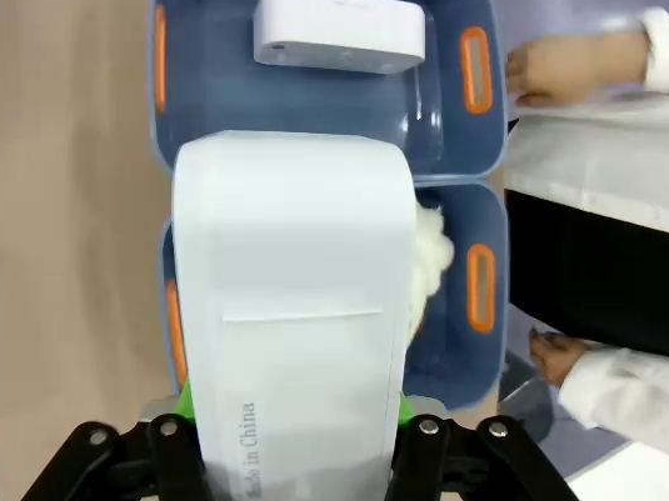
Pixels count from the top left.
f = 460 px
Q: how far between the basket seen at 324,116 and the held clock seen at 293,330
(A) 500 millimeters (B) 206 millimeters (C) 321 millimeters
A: (C)
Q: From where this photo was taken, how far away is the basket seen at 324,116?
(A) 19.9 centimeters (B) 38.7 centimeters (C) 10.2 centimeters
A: (B)
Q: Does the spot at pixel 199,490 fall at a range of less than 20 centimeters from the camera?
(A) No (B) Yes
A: (B)
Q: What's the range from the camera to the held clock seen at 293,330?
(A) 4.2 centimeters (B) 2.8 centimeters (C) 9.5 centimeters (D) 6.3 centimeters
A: (C)
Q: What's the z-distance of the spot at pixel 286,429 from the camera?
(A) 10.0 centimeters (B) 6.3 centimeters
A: (A)
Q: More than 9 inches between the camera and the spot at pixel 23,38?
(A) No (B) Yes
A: (B)
